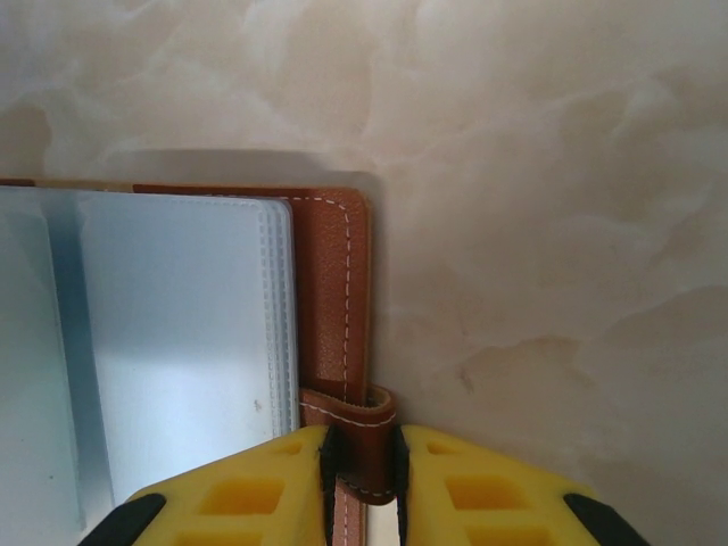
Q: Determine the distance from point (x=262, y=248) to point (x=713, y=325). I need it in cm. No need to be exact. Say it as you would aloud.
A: eight centimetres
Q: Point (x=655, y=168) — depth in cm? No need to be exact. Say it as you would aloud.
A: seven centimetres
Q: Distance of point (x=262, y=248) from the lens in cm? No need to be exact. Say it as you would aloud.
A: eight centimetres
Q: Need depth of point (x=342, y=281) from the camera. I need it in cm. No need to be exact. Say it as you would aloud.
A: nine centimetres
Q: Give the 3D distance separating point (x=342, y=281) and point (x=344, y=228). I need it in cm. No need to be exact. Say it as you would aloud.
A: one centimetre
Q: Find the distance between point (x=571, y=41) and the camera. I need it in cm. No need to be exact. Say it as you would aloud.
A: seven centimetres
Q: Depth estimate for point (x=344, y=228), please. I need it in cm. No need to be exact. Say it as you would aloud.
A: eight centimetres
